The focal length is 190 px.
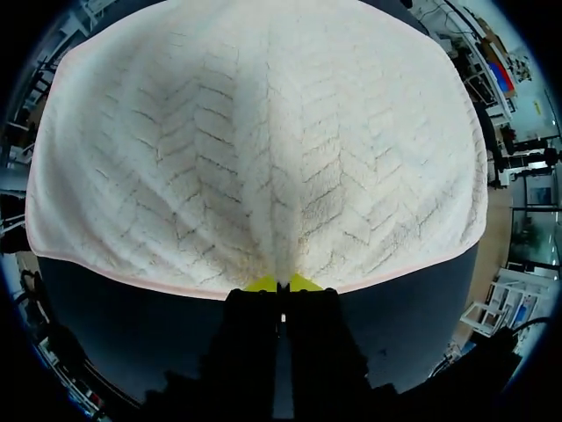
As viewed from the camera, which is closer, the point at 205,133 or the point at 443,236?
the point at 205,133

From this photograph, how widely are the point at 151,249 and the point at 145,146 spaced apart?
2.77 inches

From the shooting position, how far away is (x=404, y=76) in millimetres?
122

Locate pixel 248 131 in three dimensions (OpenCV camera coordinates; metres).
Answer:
(-0.022, -0.046, 0.101)

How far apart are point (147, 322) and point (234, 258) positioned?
0.365 feet

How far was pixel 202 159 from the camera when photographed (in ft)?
0.324

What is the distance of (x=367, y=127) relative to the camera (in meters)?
0.110

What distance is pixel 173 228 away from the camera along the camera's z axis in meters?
0.094

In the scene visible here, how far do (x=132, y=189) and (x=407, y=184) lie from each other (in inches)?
7.78

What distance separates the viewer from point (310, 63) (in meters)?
0.106

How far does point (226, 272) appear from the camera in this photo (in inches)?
3.83

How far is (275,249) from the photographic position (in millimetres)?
99

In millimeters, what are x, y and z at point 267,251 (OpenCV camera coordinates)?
(-10, 23, 99)

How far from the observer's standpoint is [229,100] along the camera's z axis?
0.333 ft

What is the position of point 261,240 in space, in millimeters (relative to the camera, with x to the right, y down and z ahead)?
(-13, 17, 99)

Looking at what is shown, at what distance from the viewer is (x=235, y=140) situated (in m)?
0.100

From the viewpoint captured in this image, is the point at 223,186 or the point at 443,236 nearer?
the point at 223,186

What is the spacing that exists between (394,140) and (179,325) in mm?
219

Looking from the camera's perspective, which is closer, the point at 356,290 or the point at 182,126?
the point at 182,126

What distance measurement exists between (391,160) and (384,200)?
0.030m

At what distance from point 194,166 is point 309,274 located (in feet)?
0.307
